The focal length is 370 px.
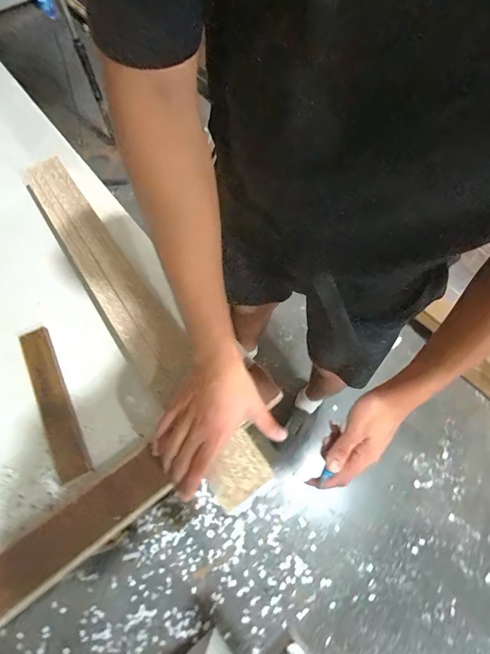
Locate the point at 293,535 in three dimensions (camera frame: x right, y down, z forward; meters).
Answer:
(0.157, 0.680, 1.194)

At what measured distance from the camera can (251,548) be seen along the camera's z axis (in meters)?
1.178

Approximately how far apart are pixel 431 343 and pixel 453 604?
1121 millimetres

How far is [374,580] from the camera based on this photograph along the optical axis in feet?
3.666

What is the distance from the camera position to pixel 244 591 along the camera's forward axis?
1.127 meters

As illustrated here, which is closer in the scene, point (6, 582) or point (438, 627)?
point (6, 582)

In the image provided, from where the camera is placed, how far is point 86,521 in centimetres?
49.8

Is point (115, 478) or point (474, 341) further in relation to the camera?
point (115, 478)

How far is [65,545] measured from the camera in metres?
0.487

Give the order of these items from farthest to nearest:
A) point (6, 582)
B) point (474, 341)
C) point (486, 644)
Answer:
point (486, 644), point (6, 582), point (474, 341)

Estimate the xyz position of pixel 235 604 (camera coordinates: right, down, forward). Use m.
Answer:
(-0.030, 0.843, 1.109)

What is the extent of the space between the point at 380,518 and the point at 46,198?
1.309 metres

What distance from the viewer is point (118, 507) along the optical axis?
50.2cm

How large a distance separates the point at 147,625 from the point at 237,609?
27.3 centimetres

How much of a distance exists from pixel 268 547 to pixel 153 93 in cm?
126.4

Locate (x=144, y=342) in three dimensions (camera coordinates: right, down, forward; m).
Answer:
(-0.155, 0.023, 0.566)

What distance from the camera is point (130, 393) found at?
0.584m

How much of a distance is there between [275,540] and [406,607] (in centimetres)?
42.4

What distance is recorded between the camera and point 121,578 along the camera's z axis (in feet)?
3.722

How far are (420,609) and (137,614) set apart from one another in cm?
85.1

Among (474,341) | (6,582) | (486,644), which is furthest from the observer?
(486,644)

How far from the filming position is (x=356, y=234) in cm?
39.7

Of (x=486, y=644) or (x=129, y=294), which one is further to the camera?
(x=486, y=644)
